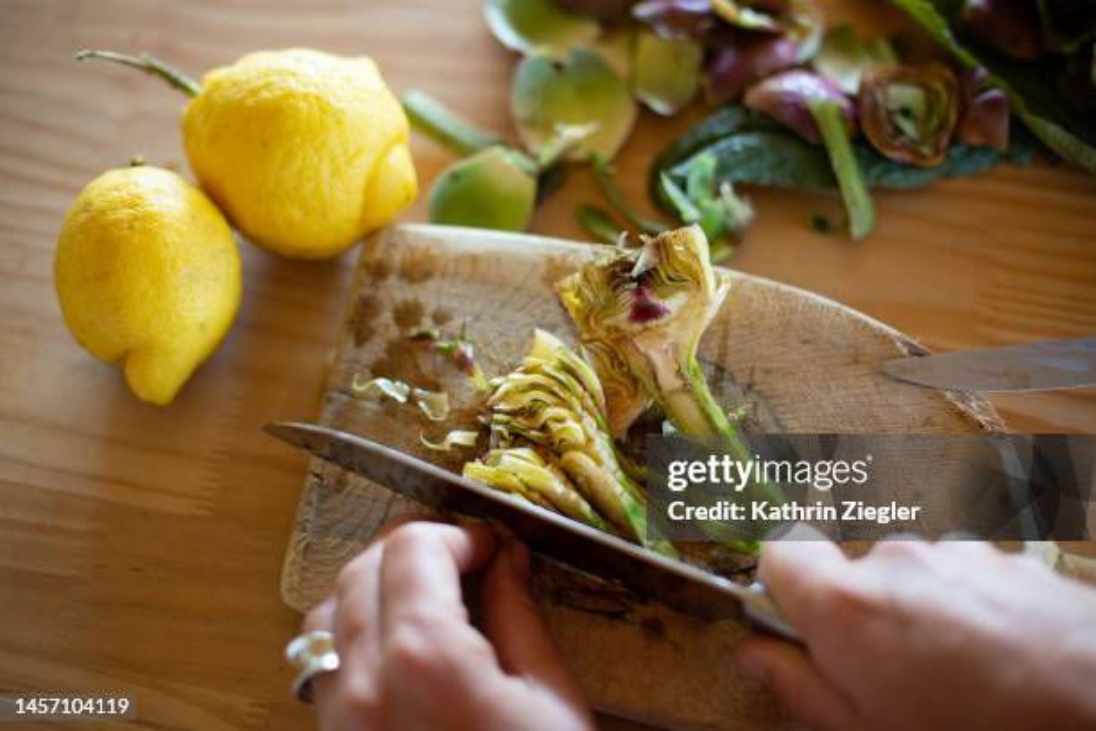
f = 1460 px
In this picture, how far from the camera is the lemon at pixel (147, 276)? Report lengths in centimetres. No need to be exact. 52 cm
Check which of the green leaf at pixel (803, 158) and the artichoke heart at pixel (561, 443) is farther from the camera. The green leaf
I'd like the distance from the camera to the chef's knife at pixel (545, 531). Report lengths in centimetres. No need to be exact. 49 cm
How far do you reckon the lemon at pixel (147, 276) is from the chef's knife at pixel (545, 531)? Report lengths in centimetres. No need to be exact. 17 cm
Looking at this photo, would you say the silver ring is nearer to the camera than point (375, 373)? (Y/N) Y
